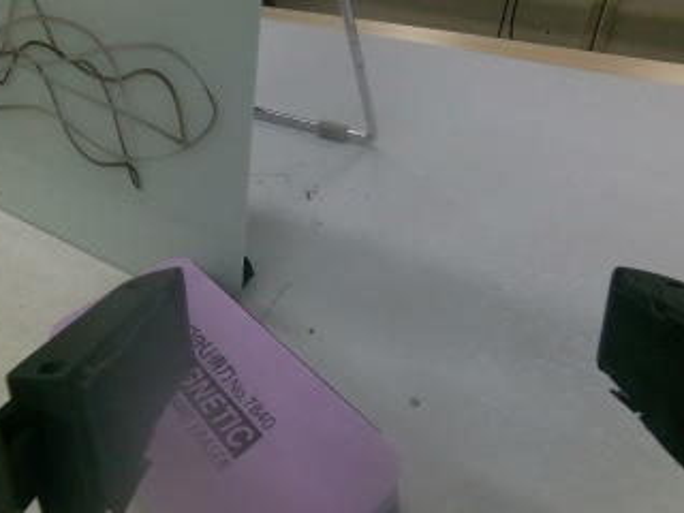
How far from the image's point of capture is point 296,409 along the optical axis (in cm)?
12.2

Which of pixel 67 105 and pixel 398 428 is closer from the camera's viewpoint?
pixel 398 428

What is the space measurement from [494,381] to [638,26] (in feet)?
4.164

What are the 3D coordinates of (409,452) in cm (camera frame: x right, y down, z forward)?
(2.0, 5.9, 13.9)

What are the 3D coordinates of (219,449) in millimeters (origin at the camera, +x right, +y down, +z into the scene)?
(-30, 48, 116)

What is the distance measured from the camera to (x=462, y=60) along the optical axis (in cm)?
36.6

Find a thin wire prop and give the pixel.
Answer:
(362, 84)

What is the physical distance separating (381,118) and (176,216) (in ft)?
0.552

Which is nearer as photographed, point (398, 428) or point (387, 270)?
point (398, 428)

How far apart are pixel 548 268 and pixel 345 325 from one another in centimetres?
9.0

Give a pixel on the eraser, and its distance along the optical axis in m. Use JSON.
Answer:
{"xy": [274, 426], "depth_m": 0.119}

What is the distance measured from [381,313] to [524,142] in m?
0.157

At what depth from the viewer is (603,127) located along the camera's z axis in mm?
277

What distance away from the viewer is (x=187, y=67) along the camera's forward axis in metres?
0.153

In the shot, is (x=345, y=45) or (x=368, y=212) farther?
(x=345, y=45)

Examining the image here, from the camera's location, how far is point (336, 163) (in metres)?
0.263

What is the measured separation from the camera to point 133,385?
0.228ft

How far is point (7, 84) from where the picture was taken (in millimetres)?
210

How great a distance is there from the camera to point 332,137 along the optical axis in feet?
0.927
